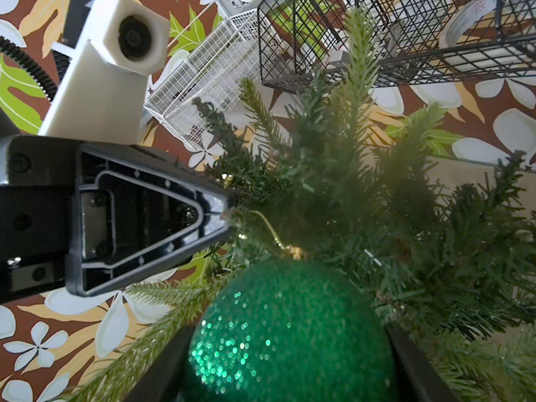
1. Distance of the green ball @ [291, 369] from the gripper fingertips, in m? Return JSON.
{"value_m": 0.031}
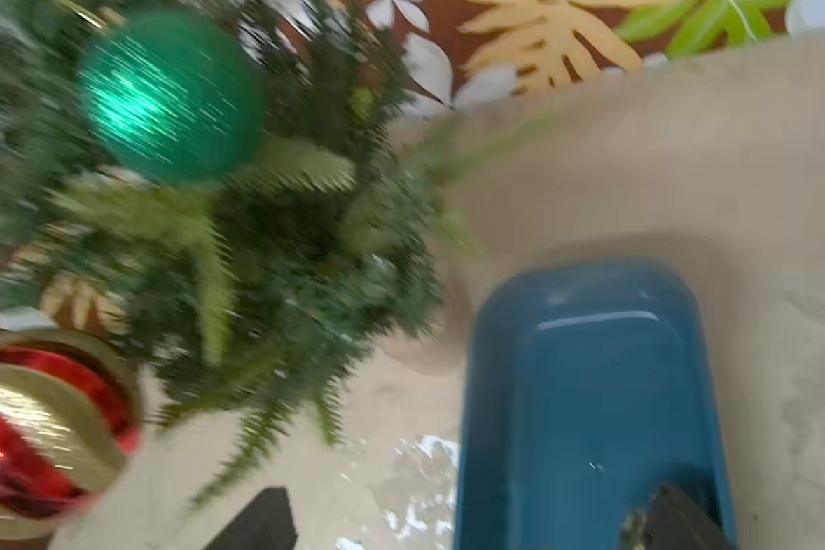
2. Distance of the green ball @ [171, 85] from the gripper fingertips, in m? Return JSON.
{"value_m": 0.152}
